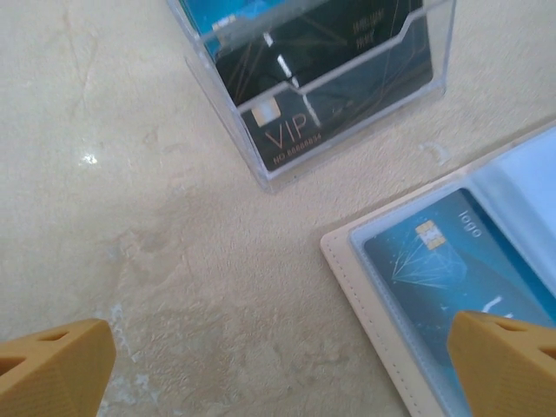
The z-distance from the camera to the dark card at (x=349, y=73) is 138 mm.
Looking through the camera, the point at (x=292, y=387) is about 138 mm away.
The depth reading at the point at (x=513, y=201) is 148 mm.
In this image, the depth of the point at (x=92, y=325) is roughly 86 mm.
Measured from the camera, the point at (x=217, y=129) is 179 mm away.
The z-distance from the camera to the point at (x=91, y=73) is 199 mm.
